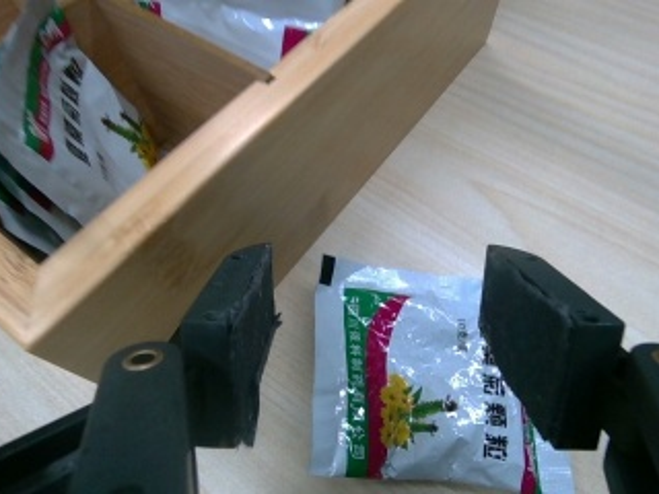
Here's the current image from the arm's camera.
Prompt: What's the camera's distance to the surface at 577,210? No need to be exact.
Response: Looks like 18 cm.

Prompt: Please estimate how far the surface at 550,190 lies from the tea sachet at 417,396. No need to be exact.
Response: They're about 11 cm apart.

Prompt: Distance from the surface at 577,210 to the surface at 585,140? No need to be exact.
Response: Close to 4 cm.

Prompt: Is the tea sachet at 417,396 in excess of 20 cm from the lens? Write 1 for yes and 0 for no.
Response: 0

